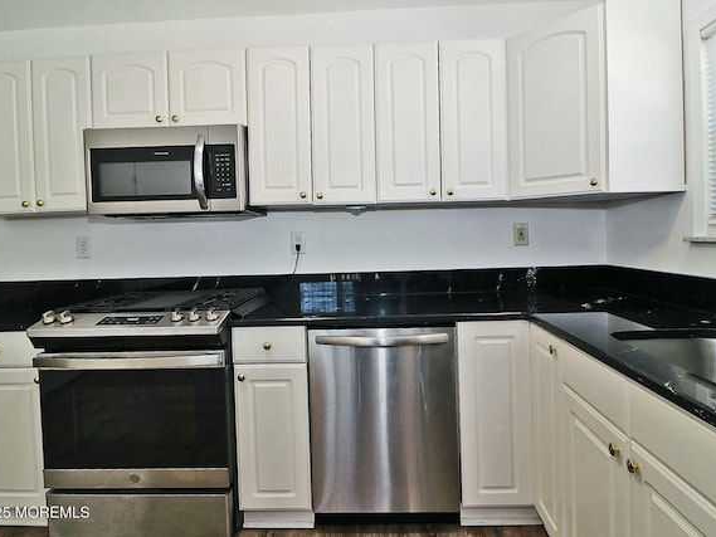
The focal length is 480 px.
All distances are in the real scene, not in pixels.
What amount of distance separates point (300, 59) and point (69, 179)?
3.87 ft

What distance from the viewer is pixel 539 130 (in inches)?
77.7

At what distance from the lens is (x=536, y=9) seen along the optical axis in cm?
235

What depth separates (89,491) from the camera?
1901 millimetres

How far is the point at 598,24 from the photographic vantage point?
1.76m

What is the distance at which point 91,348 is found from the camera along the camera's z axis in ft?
6.11

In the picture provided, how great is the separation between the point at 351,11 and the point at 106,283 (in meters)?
1.87

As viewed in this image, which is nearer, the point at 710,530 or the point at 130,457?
the point at 710,530

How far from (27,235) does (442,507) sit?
2445 mm

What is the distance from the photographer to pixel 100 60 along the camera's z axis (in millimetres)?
2181

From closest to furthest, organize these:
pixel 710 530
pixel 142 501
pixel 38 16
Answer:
pixel 710 530 → pixel 142 501 → pixel 38 16

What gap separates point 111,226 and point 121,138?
1.99ft

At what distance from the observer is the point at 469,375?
1.85 meters

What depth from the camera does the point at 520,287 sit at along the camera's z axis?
2420mm

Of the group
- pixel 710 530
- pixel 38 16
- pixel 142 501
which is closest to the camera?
pixel 710 530

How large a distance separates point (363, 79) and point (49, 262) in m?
1.88

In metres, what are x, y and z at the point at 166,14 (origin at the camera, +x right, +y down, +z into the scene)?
(-0.94, -1.26, 2.39)

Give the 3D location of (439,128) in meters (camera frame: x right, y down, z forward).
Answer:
(0.36, -0.61, 2.10)

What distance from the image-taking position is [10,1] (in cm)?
224

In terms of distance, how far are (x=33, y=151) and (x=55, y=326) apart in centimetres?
89

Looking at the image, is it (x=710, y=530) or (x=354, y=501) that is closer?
(x=710, y=530)

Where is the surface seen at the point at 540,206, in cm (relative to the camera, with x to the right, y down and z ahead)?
(92, -31, 241)

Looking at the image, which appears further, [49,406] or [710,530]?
[49,406]
